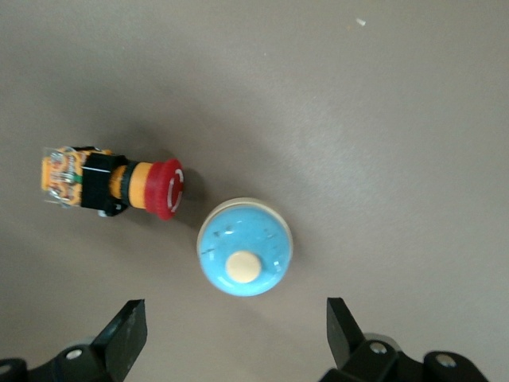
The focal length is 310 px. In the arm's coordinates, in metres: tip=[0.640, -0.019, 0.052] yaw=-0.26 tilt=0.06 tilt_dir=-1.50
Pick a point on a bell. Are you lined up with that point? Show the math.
Bell: pixel (245, 257)
Going straight down, the gripper lands at: (237, 283)
Error right in the image ≈ 0.006 m
Error up in the image ≈ 0.018 m
Image right, in the arm's axes = (cos(yaw), sin(yaw)) = (cos(-0.26), sin(-0.26)) = (0.966, -0.257)
Image up, in the arm's axes = (-sin(yaw), cos(yaw)) = (0.257, 0.966)
Move = error right · image right + error up · image up = 0.006 · (0.966, -0.257) + 0.018 · (0.257, 0.966) = (0.010, 0.016) m
New position = tip + move = (0.640, -0.019) + (0.010, 0.016) = (0.650, -0.003) m
Length of the move = √(0.010² + 0.016²) = 0.019 m
Lined up (within 0.02 m)? 0.019 < 0.02, so yes
